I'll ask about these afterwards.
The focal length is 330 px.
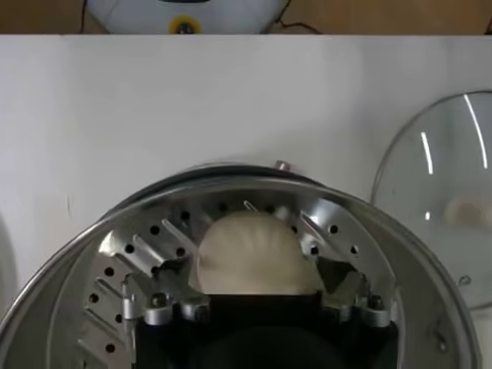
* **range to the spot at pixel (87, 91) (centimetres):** 35
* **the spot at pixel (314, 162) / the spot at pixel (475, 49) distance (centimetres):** 25
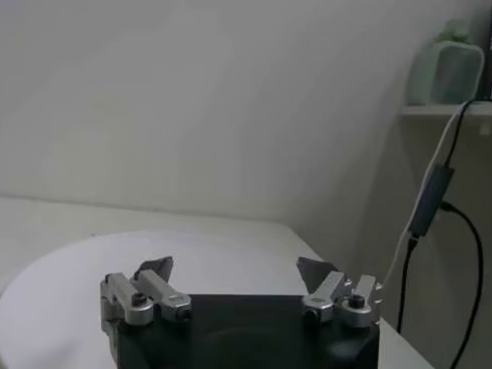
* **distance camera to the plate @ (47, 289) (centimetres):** 30
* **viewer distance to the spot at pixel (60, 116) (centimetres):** 57
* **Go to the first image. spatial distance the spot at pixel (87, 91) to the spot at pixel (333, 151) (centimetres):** 29
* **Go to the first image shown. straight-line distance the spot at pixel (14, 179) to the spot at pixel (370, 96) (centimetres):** 42
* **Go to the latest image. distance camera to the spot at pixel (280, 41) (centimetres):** 63
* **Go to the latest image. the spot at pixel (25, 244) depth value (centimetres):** 42
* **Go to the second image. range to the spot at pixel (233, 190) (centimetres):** 68
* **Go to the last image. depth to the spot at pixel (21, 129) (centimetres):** 56
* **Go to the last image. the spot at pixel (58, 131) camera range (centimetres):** 57
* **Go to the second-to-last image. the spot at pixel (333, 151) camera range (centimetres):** 40
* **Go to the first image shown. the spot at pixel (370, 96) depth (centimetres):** 40
